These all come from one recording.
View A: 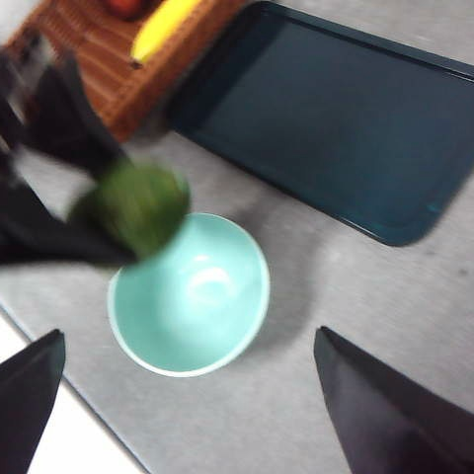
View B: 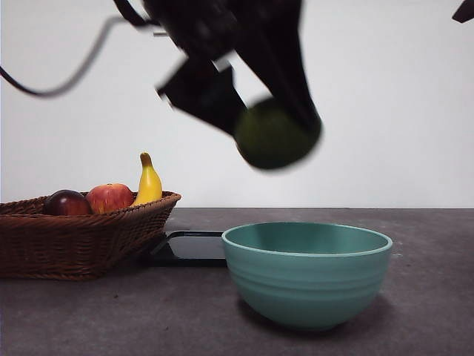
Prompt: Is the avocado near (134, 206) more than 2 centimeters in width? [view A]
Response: Yes.

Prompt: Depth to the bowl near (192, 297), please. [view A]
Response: 37.3 centimeters.

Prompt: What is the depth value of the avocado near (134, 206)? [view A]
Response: 21.9 centimeters.

